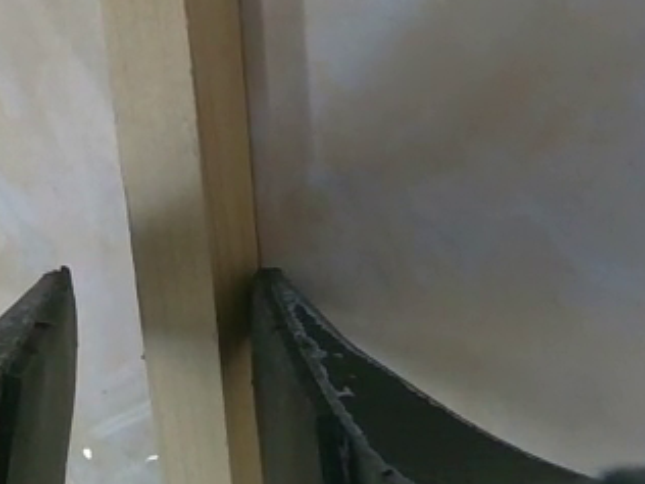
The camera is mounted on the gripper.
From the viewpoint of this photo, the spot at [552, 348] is 13.7 cm away.
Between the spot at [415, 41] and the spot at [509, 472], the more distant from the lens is the spot at [415, 41].
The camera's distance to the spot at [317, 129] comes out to 13.8 cm.
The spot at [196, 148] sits 13.3 cm from the camera.
